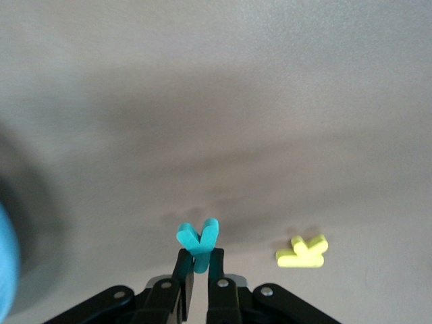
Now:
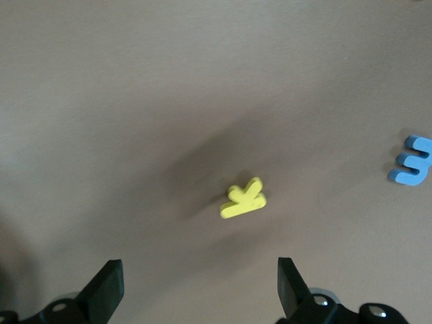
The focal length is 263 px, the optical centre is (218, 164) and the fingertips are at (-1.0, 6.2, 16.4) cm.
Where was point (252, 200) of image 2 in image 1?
[312, 258]
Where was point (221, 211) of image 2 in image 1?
[278, 258]
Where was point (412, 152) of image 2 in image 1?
out of view
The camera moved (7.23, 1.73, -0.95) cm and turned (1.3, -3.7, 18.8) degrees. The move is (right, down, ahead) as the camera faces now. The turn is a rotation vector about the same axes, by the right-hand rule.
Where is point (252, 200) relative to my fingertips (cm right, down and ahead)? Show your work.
Same point in image 1: (312, 258)
Lens distortion: small
With the camera's turn undone = (312, 258) rotated by (-1.3, 3.7, -18.8) degrees = (360, 228)
Parallax in x = 360 - 252 = 108 px
Pixels from centre = 360 - 218 = 142 px
Depth = (focal length * move right - pixels from centre * move ahead) / parallax = (263 * 7.23 - 142 * (-0.95)) / 108 = (1901.49 - (-134.9)) / 108 = 2036.39 / 108 = 18.9 cm
Right of the camera = (x - centre x) * depth / focal length = (252 - 218) * 18.9 / 263 = 2.4 cm
Down from the camera = (y - centre y) * depth / focal length = (200 - 164) * 18.9 / 263 = 2.6 cm
Offset = (right, down, depth) - fingertips = (2.4, 2.6, 18.9) - (-1.0, 6.2, 16.4) = (3.4, -3.6, 2.5) cm
Would closing now pinch that exact spot? no
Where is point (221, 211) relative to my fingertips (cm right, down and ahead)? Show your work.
Same point in image 1: (278, 258)
Lens distortion: small
With the camera's turn undone = (278, 258) rotated by (-1.3, 3.7, -18.8) degrees = (325, 239)
Parallax in x = 325 - 221 = 104 px
Pixels from centre = 325 - 218 = 107 px
Depth = (focal length * move right - pixels from centre * move ahead) / parallax = (263 * 7.23 - 107 * (-0.95)) / 104 = (1901.49 - (-101.65)) / 104 = 2003.14 / 104 = 19.3 cm
Right of the camera = (x - centre x) * depth / focal length = (221 - 218) * 19.3 / 263 = 0.2 cm
Down from the camera = (y - centre y) * depth / focal length = (211 - 164) * 19.3 / 263 = 3.4 cm
Offset = (right, down, depth) - fingertips = (0.2, 3.4, 19.3) - (-1.0, 6.2, 16.4) = (1.2, -2.8, 2.9) cm
Would closing now pinch that exact spot? no
